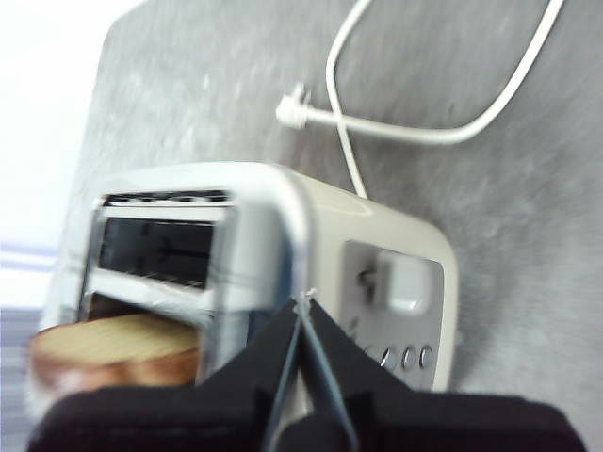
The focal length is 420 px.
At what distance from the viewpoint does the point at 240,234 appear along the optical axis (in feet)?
0.668

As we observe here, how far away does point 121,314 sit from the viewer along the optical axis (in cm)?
29.4

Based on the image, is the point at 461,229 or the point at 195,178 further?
the point at 461,229

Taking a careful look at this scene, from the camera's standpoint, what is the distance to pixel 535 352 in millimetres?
275

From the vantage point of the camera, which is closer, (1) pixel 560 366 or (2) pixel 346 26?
(1) pixel 560 366

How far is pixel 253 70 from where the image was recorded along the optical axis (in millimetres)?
548

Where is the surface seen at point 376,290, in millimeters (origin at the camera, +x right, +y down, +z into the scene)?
(33, 32, 208)

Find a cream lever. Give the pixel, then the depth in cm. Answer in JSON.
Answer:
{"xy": [405, 281], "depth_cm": 19.8}

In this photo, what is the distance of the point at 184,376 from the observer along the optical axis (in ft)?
0.724

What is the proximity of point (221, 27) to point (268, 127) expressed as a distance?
0.216 m

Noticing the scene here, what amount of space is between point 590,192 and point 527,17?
5.50 inches

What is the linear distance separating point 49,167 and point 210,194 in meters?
0.957

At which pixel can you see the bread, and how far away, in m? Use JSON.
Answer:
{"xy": [113, 347], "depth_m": 0.225}

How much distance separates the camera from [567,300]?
26.8 centimetres

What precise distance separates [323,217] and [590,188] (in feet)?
0.617

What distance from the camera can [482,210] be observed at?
0.312 metres

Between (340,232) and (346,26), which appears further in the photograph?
(346,26)

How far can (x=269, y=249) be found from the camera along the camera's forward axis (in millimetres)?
190

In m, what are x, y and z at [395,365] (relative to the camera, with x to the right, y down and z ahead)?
(0.047, 0.077, 0.232)

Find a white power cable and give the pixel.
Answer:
[415,131]
